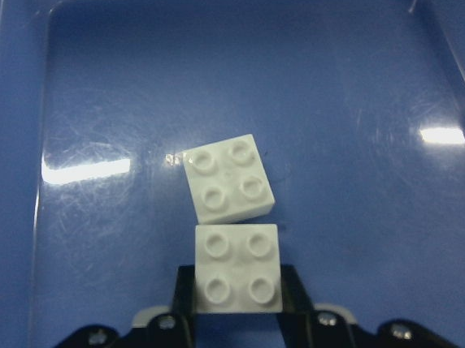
the block at (237, 263) grip opening ... 3.2 centimetres
the block at (237, 263) depth (from camera) ... 14.6 centimetres
